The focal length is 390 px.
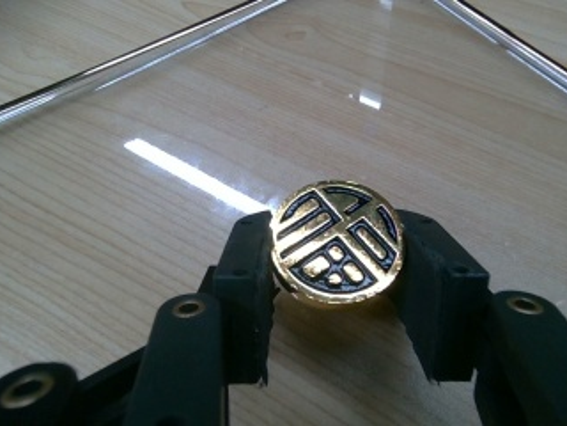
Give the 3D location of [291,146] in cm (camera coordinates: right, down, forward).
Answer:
(0.3, -2.4, 14.2)

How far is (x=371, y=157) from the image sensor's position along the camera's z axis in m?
0.137

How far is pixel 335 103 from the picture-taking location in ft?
0.494

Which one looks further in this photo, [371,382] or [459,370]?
[371,382]

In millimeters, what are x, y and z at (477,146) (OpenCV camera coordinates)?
(71, -24, 137)

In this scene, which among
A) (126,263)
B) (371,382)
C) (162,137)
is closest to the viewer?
(371,382)

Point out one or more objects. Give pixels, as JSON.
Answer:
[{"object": "glass lid", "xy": [190, 114]}]

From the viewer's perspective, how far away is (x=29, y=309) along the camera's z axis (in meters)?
0.117

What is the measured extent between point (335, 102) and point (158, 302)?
0.097m

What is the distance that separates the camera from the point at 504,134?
139 millimetres

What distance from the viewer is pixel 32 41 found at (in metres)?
0.181

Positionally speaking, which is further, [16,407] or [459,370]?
[459,370]

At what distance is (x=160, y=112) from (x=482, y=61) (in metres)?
0.135

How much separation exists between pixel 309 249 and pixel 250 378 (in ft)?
0.094

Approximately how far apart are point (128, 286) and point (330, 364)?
0.065m

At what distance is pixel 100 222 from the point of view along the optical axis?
0.131 metres

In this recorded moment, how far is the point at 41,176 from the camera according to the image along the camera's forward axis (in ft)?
0.464

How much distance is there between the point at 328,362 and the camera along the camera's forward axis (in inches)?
4.12
